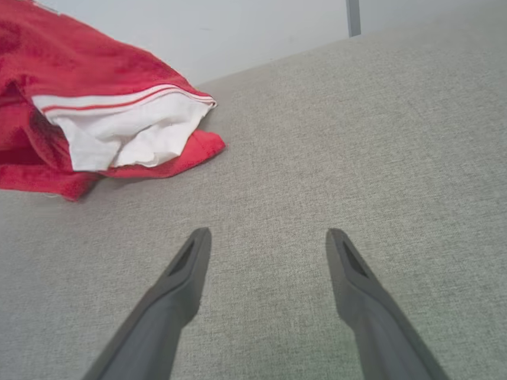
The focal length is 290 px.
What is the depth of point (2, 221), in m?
0.30
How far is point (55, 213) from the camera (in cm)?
27.4
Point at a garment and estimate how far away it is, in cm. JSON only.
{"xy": [5, 91], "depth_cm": 21.1}
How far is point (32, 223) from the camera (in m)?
0.28
